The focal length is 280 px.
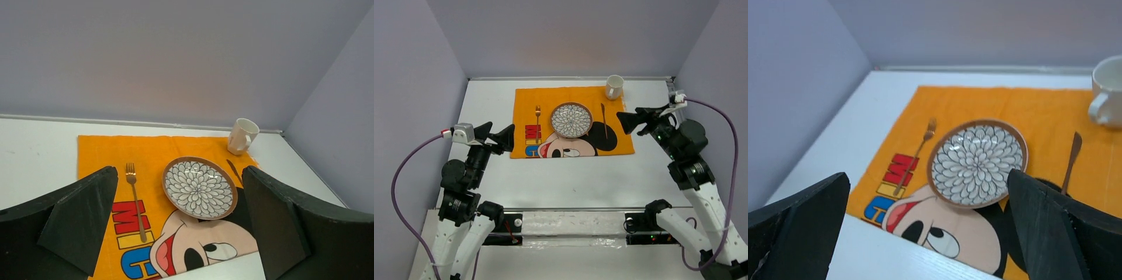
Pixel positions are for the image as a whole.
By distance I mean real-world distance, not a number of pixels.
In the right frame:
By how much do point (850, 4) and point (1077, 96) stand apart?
27.50 inches

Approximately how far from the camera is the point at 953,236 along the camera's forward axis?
49.4 cm

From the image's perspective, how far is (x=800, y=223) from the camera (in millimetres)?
97

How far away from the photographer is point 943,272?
0.464m

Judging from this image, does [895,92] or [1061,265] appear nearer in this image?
[1061,265]

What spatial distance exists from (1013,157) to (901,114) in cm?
36.5

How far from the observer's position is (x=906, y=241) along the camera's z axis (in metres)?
0.526

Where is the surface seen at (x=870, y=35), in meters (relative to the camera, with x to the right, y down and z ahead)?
(-0.216, -0.348, 0.922)

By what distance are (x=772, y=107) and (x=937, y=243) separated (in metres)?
0.604

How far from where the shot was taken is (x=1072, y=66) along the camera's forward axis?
0.642m

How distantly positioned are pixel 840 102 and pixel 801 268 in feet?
2.971

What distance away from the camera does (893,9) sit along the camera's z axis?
785 millimetres

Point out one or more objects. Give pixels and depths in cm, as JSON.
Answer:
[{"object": "plate", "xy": [977, 163], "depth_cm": 56.9}]

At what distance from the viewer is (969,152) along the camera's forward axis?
0.591m

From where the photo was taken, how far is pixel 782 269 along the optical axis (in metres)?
0.086

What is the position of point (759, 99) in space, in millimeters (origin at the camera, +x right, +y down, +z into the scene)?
(-474, -110, 748)

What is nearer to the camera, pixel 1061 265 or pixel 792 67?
pixel 1061 265
